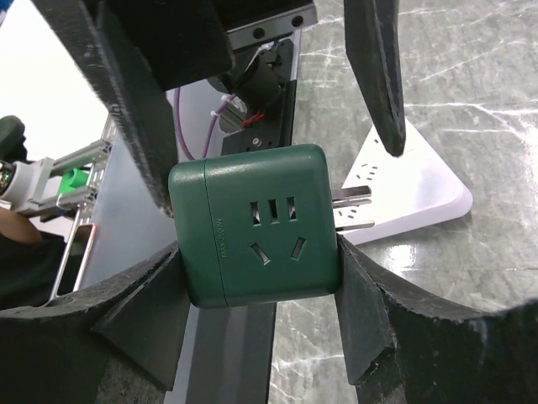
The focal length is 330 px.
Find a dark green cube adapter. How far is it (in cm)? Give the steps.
Pixel: (255, 219)
Endpoints: (178, 239), (333, 217)
Span in the image = √((333 − 178)² + (239 − 217)²) = 157 px
Physical span ≈ 5.5 cm
Distance = focal length × physical span ÷ span in the image = 330 × 5.5 ÷ 157 = 11.6 cm
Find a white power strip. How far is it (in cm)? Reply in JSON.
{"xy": [417, 193], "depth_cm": 28.6}
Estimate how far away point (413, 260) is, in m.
0.311
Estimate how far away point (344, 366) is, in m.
0.313
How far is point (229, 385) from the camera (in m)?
0.373
